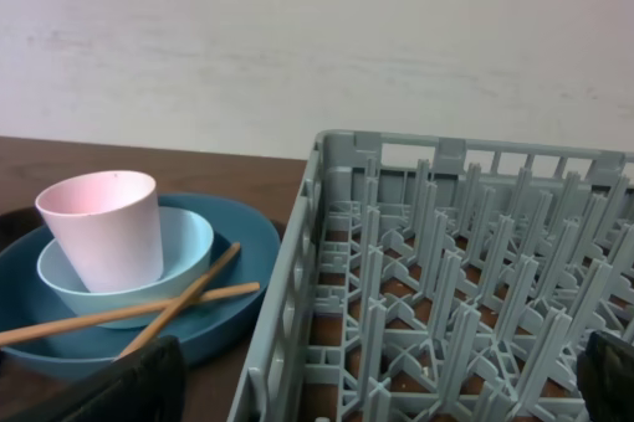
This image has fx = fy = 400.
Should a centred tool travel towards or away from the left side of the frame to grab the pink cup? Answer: towards
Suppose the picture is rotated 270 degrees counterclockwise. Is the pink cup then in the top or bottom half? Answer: top
